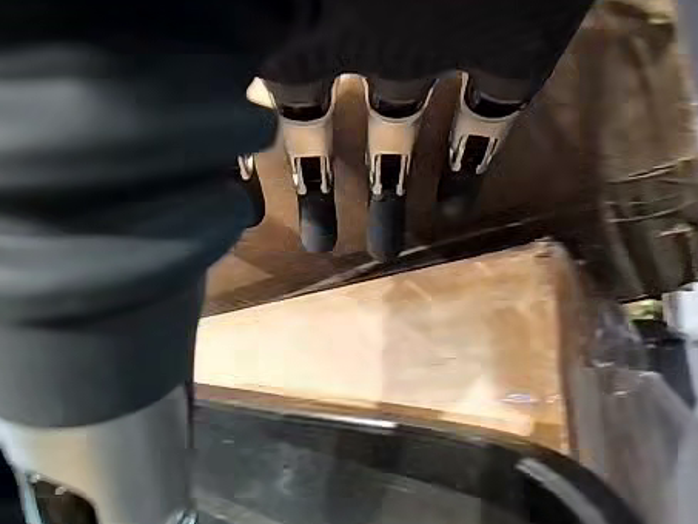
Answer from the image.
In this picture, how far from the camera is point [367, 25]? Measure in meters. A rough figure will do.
About 0.07 m

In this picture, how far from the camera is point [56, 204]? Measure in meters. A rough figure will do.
About 0.05 m

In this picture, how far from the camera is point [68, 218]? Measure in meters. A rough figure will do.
About 0.05 m

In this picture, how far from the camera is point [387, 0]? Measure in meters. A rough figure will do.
About 0.07 m

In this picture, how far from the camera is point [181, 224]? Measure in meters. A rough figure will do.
About 0.05 m

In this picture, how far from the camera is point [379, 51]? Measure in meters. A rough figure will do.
About 0.08 m

